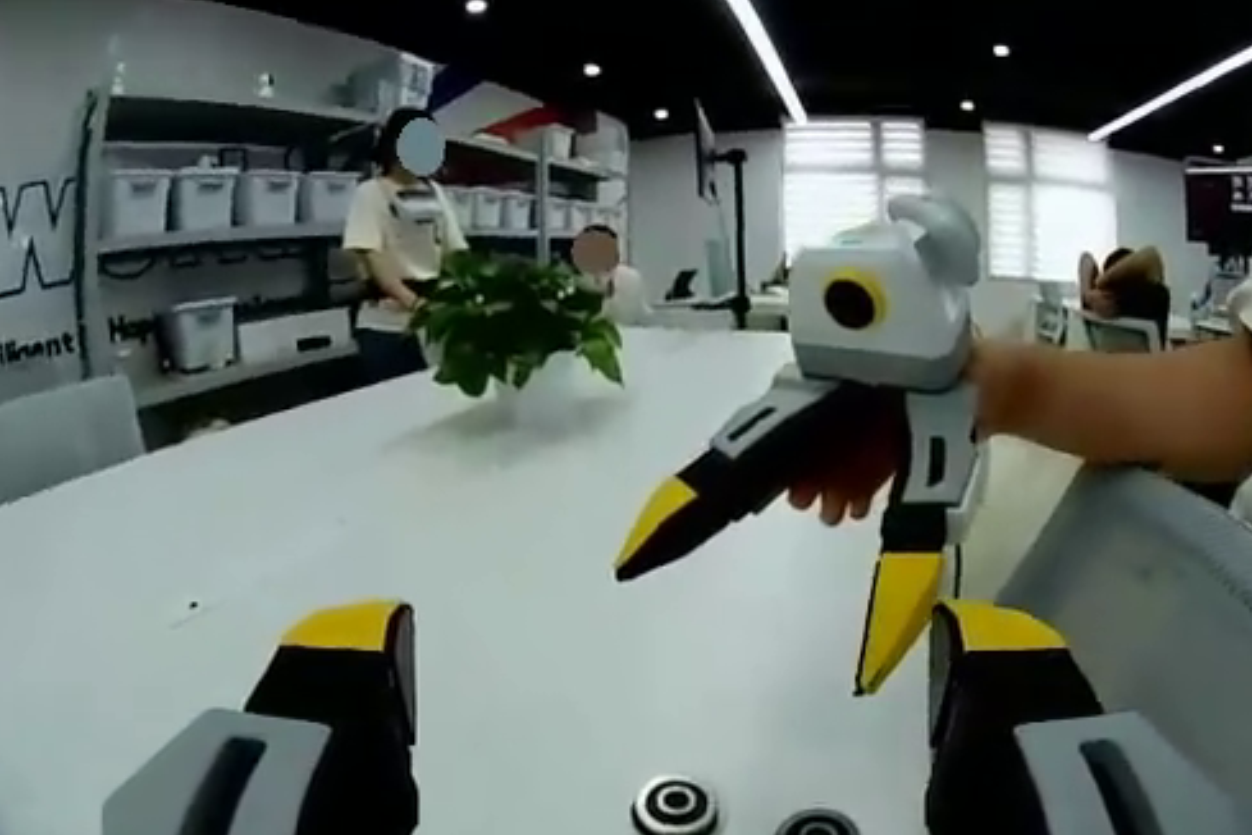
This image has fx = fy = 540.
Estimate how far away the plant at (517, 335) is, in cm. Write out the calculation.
Real size ≈ 20.9 cm
Opposite edges: (517, 259), (517, 388)
Size in the image = 388 - 259 = 129 px
Depth = focal length · real size / size in the image = 540 · 20.9 / 129 = 87.5 cm
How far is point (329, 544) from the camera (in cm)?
45.7
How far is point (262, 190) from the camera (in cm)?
158.6
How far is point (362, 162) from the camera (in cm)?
244.7
